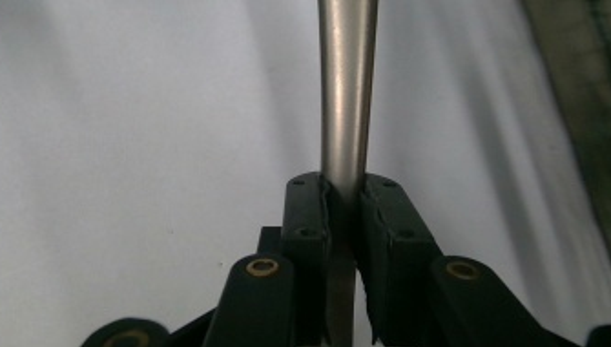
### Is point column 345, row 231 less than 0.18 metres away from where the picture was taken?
yes

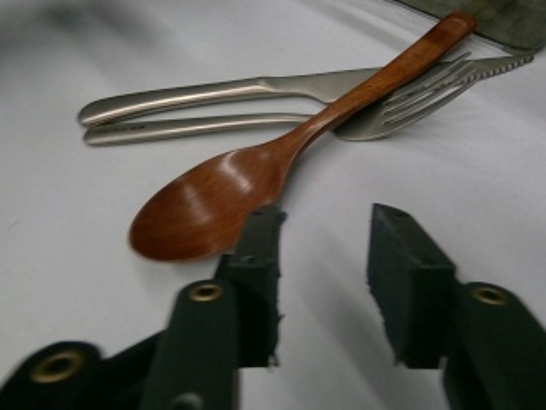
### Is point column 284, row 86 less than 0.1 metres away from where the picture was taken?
no

